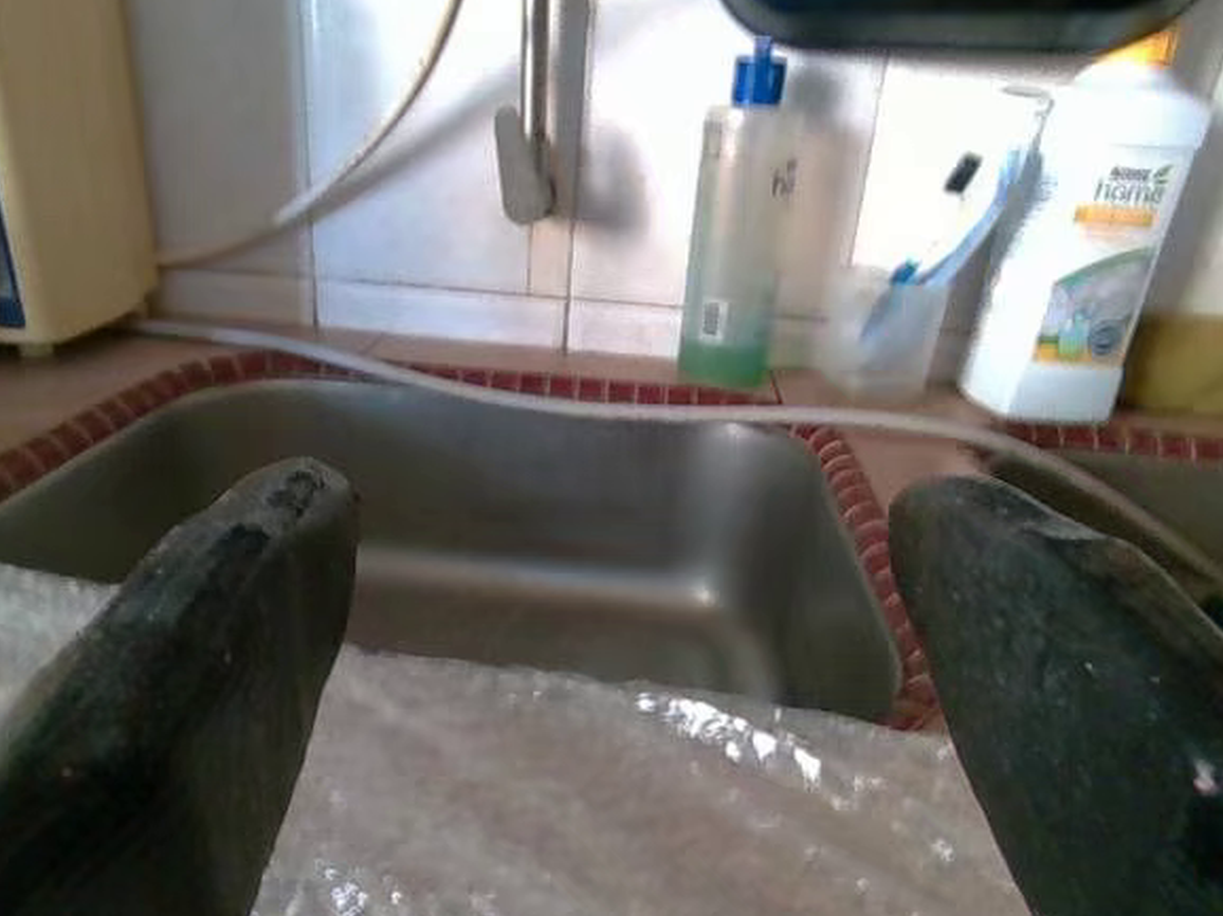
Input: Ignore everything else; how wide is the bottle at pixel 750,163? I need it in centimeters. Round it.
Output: 6 cm
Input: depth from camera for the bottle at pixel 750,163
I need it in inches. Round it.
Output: 20 in
